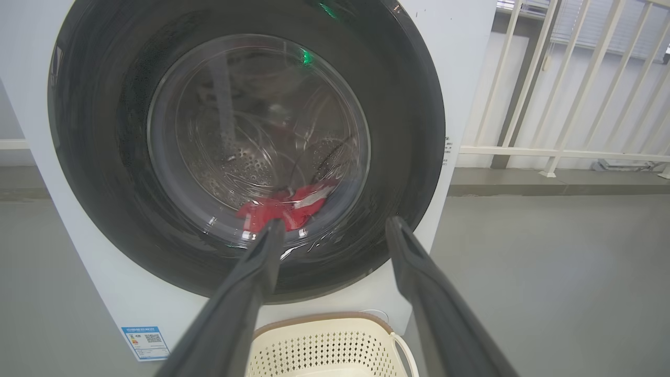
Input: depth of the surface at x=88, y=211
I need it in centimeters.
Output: about 32.0cm
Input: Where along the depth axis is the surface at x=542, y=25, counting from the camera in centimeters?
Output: about 120.6cm
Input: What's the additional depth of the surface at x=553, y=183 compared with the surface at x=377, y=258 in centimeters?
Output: about 107.1cm
